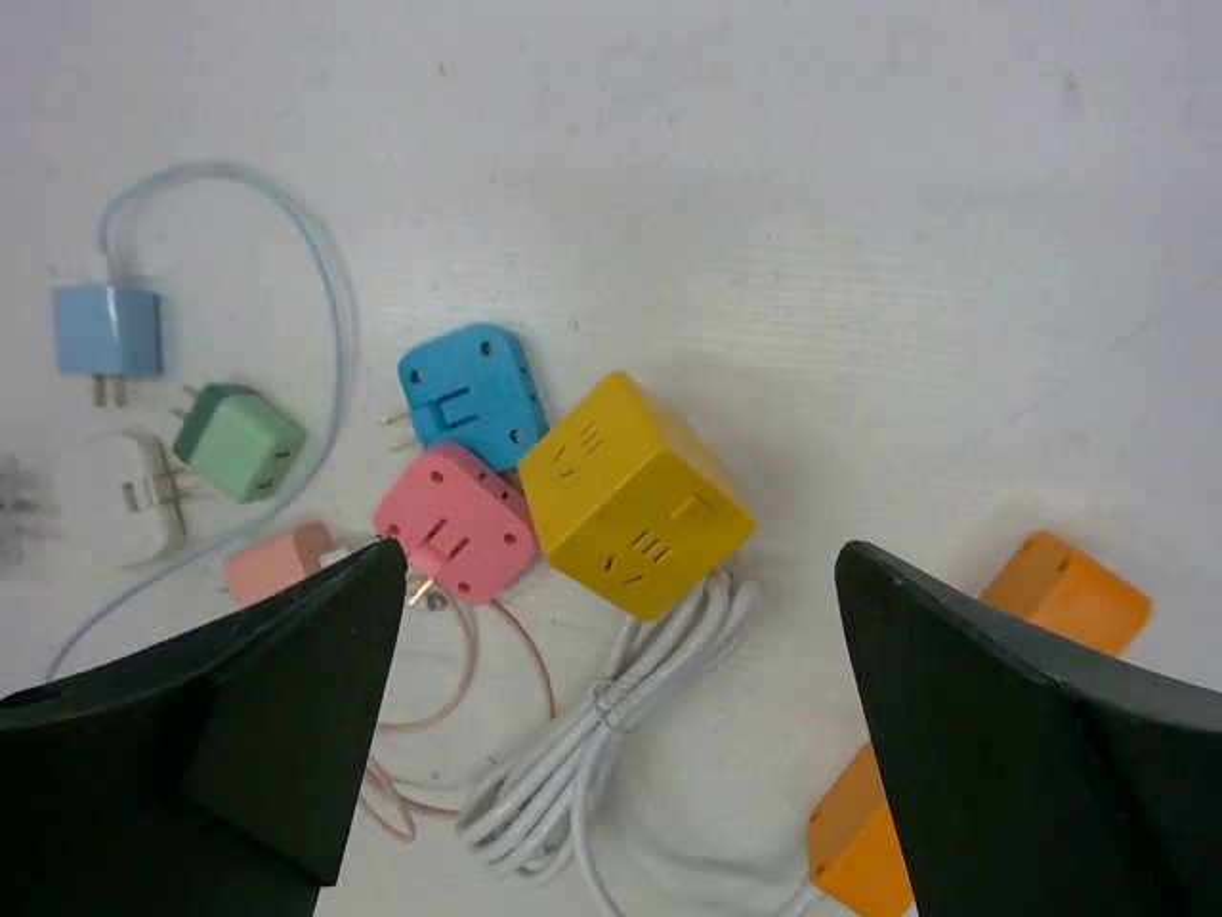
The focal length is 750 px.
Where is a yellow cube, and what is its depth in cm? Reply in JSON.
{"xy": [638, 514], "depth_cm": 25.0}
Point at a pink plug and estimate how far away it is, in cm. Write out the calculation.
Pixel: (461, 524)
Edges: (404, 475), (520, 574)
Span in pixels = sqrt((520 - 404)^2 + (574 - 475)^2) = 153 px
True span ≈ 6.4 cm
Depth = focal length * true span / span in pixels = 750 * 6.4 / 153 = 31.4 cm
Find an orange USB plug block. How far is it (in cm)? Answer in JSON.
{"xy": [1051, 583], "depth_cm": 25.5}
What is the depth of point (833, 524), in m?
0.314
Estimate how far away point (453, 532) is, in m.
0.319
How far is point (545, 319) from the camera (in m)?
0.332
